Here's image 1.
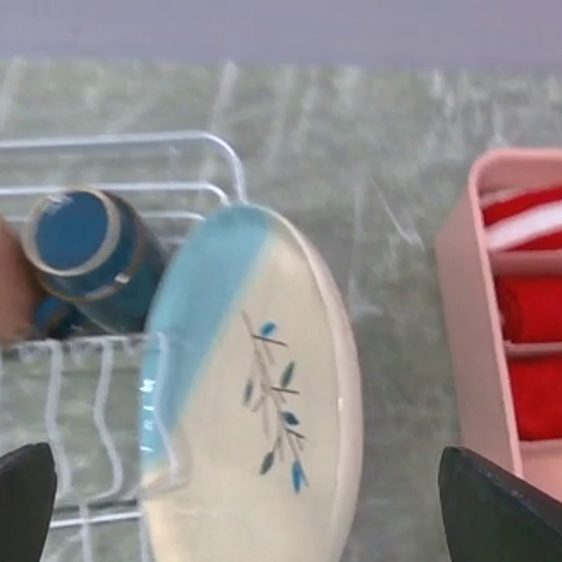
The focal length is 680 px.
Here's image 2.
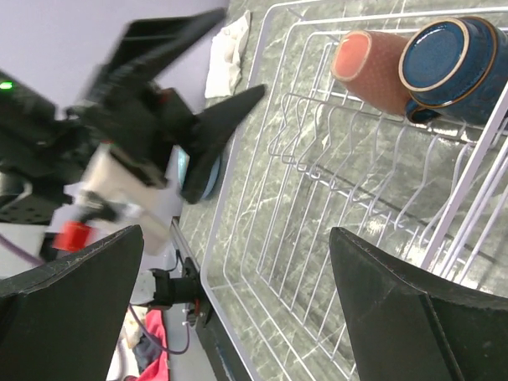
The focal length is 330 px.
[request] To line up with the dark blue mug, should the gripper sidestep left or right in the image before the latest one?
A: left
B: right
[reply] A
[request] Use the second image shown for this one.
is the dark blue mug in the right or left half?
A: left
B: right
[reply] B
